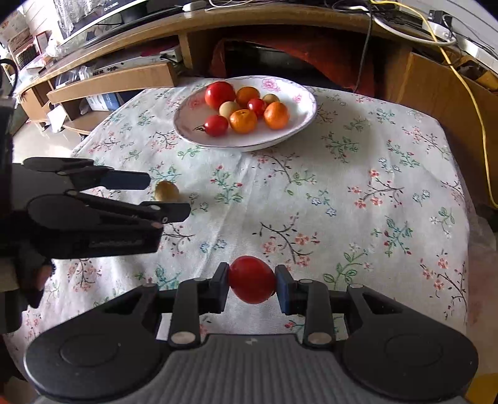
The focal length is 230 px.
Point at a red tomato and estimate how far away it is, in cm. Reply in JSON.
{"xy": [251, 279], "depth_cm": 12.7}
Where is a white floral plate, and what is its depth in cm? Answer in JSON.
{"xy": [190, 115], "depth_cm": 29.1}
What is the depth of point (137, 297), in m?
0.077
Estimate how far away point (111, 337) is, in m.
0.049
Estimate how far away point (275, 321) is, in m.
0.161
